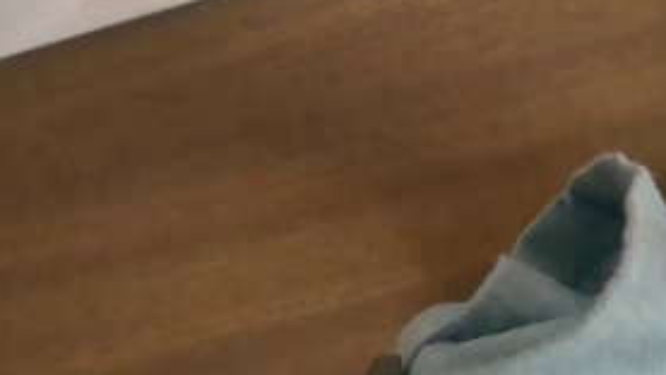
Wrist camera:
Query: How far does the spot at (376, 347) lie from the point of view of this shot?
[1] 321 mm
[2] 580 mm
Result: [1]
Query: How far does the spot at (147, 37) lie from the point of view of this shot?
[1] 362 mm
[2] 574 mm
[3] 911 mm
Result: [1]
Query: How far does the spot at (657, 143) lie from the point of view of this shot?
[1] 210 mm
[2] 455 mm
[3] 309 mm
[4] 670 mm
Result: [3]
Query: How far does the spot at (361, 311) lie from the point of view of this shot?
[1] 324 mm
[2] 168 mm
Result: [1]
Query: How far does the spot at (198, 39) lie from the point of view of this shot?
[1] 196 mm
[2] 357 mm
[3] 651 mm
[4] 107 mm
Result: [2]
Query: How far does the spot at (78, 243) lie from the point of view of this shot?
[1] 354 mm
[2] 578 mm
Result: [1]
